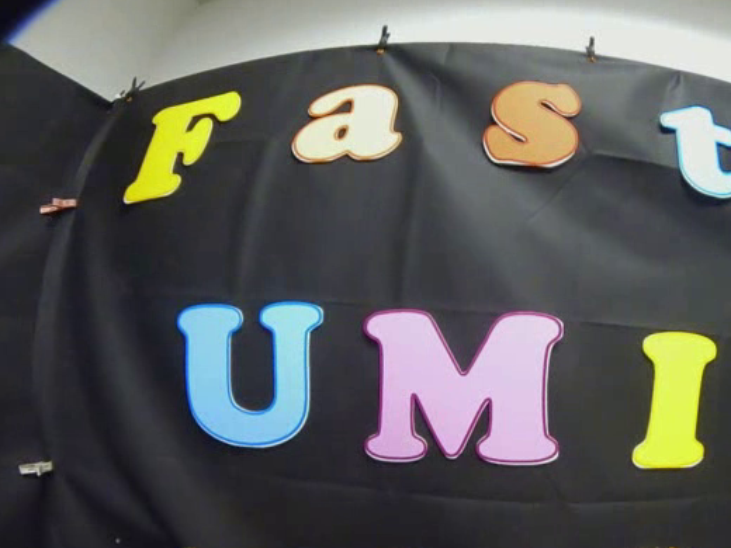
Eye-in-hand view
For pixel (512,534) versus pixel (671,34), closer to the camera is pixel (512,534).
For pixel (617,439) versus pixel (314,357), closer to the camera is pixel (617,439).
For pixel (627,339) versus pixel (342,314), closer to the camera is pixel (627,339).
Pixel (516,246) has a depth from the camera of 772 mm.
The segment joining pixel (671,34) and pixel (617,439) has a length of 1167 mm.
